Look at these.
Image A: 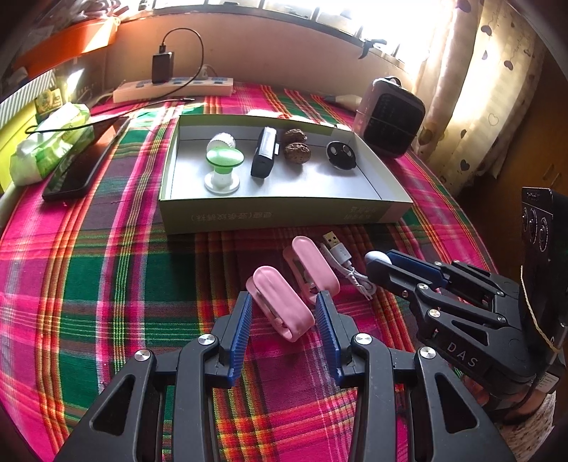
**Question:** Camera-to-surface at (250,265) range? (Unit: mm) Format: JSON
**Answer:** {"answer_mm": 155}

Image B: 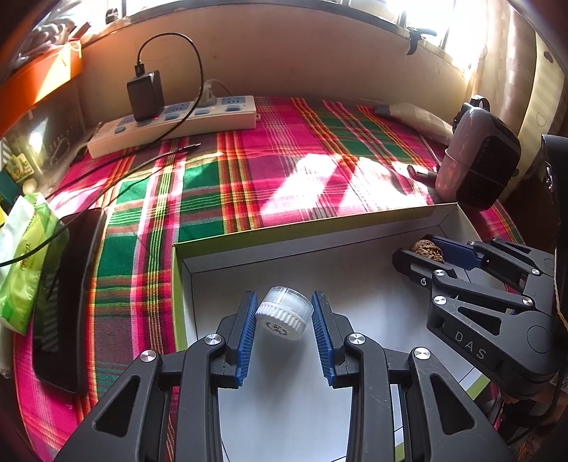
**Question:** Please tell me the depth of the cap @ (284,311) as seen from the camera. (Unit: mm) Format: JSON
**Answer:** {"answer_mm": 99}

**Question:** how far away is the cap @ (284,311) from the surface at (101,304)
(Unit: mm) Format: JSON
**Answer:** {"answer_mm": 136}

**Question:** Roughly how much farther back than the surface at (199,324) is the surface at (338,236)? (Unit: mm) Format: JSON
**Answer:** {"answer_mm": 28}

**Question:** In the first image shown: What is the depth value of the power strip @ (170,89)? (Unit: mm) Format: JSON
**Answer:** {"answer_mm": 300}

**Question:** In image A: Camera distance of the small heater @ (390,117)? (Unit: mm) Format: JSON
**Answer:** {"answer_mm": 283}

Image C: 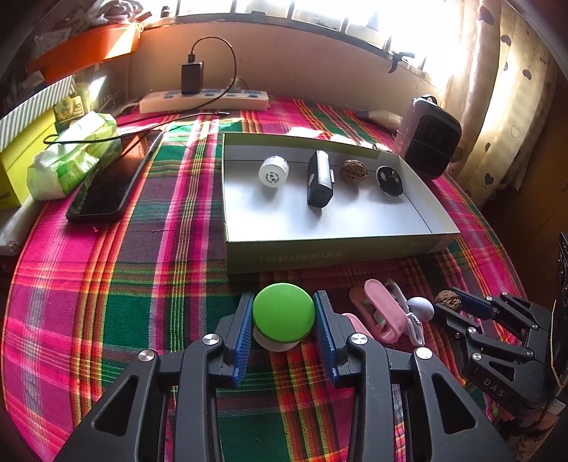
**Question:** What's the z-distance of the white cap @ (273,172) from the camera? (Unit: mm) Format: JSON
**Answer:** {"answer_mm": 196}

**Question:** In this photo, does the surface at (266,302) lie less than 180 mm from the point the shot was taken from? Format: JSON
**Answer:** {"answer": true}

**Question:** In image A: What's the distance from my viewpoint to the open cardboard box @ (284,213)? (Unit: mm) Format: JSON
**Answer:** {"answer_mm": 166}

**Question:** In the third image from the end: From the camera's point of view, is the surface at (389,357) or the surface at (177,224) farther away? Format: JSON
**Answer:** {"answer": "surface at (177,224)"}

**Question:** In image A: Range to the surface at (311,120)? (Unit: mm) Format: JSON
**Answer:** {"answer_mm": 357}

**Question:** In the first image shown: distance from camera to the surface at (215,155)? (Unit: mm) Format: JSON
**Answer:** {"answer_mm": 167}

